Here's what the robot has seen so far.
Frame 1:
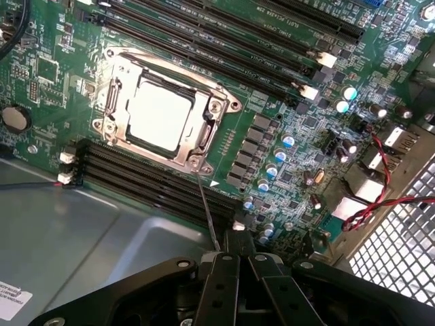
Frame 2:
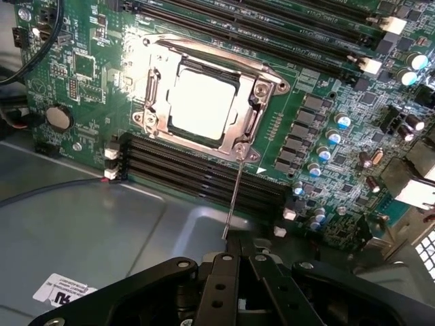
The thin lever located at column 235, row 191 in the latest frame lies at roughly 0.22 m from the camera.
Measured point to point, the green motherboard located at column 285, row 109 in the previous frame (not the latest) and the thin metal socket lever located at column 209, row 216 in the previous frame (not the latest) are 0.11 m apart.
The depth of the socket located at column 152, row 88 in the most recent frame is 0.19 m.
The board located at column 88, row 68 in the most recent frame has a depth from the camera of 0.19 m.
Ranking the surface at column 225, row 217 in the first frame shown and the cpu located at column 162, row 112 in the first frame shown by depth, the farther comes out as the surface at column 225, row 217 in the first frame shown.
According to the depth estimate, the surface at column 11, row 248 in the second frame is 0.17 m from the camera.
